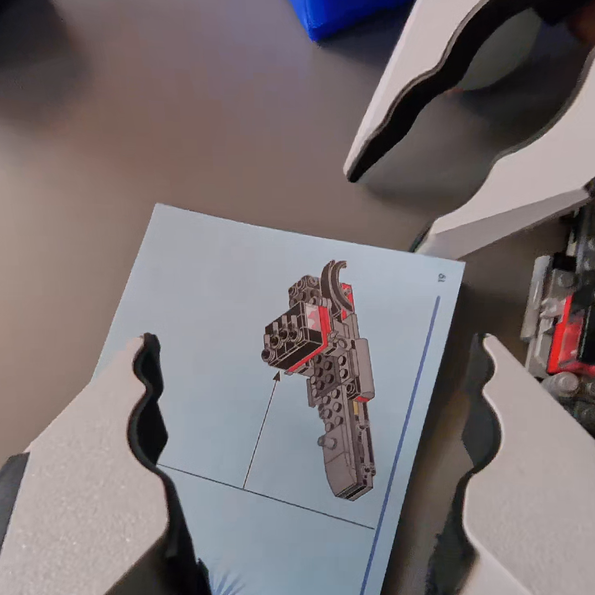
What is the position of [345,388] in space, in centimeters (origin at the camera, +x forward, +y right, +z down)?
(16.4, 1.8, 3.6)

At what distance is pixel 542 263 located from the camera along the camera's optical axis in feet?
0.537

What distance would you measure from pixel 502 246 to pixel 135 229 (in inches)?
5.84

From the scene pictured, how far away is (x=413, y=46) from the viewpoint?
0.511ft

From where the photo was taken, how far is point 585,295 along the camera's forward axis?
0.128 m

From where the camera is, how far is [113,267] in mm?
190

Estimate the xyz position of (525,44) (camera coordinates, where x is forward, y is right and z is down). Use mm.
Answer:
(178, 83, -88)

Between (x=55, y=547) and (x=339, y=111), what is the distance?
0.623 feet

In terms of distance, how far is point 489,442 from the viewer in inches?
3.53

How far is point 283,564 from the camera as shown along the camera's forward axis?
0.468ft

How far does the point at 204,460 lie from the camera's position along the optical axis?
15.8 cm

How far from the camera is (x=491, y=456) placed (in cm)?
8.1

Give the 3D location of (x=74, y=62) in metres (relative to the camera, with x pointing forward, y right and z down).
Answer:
(0.226, -0.097, -0.098)

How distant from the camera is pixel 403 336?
0.169 m
